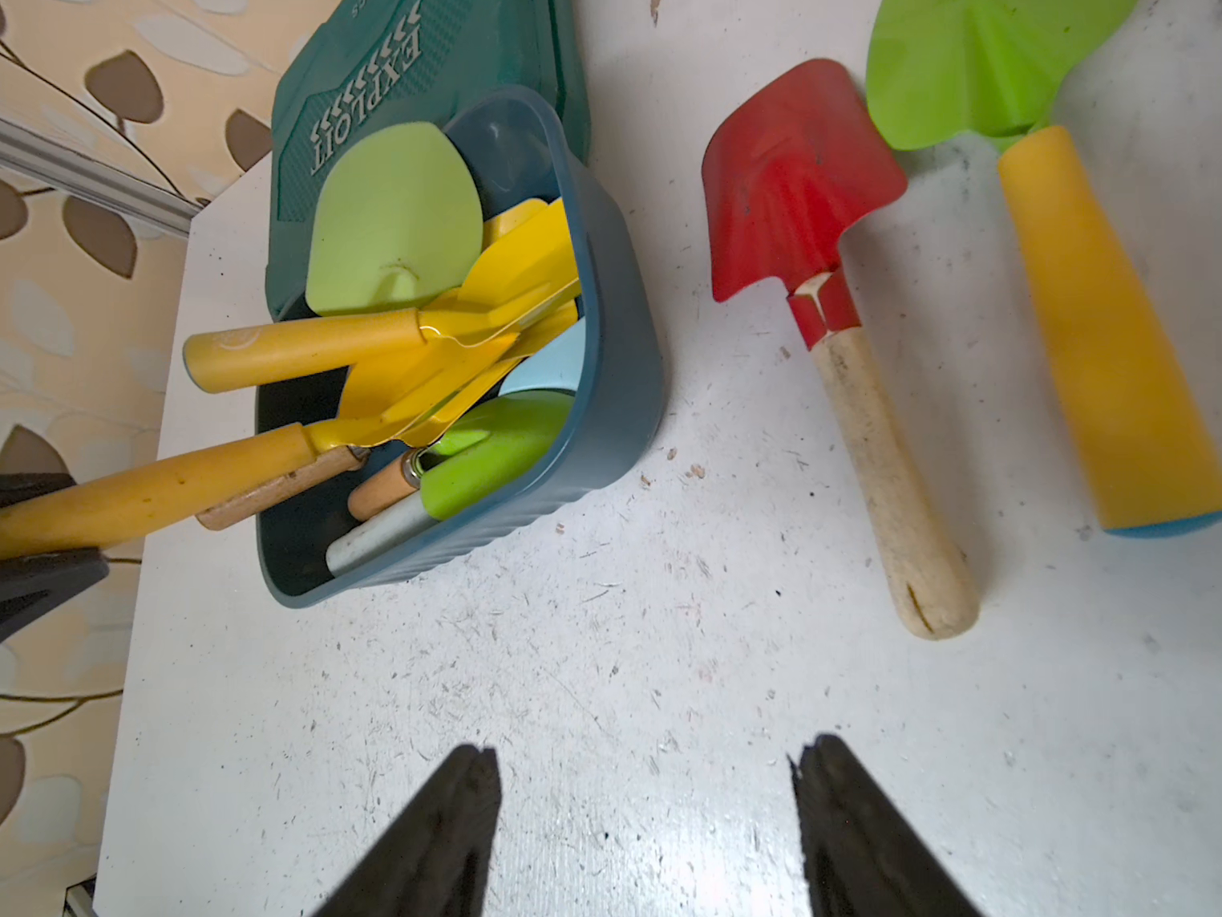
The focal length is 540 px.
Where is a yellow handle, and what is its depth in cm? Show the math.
Position in the image: (1103, 332)
Opposite edges: (1018, 145), (1173, 523)
Size in pixels = √((1173 − 1018)² + (523 − 145)²) = 409 px
Physical size ≈ 10.0 cm
Distance from the camera = focal length × physical size / size in pixels = 540 × 10.0 / 409 = 13.2 cm
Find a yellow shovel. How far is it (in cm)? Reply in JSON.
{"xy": [143, 499], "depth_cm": 20.0}
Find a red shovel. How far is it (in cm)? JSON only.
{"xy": [793, 180], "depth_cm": 18.5}
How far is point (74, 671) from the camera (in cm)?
59.2
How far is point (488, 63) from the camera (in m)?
0.236
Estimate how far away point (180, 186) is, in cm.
64.1
